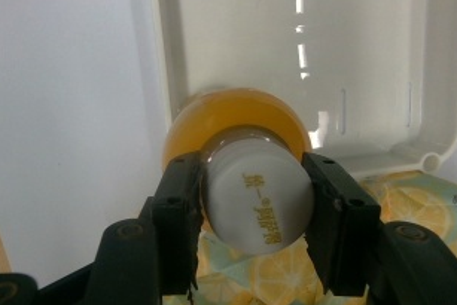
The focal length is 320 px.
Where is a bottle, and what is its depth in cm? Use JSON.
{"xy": [237, 124], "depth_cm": 12.6}
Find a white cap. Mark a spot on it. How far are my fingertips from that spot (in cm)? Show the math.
Where the fingertips would meet: at (243, 183), depth: about 11.2 cm
White cap: at (256, 183), depth: about 8.9 cm
Forward = object depth - fingertip depth = 8.9 - 11.2 = -2.3 cm
Right of the fingertips: about 0.2 cm
Down from the fingertips: about -0.1 cm
Straight-line distance = sqrt(forward^2 + right^2 + down^2) = sqrt((-2.3)^2 + 0.2^2 + (-0.1)^2) = 2.3 cm
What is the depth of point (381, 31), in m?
0.240
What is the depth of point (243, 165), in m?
0.088
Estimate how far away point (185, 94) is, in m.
0.238
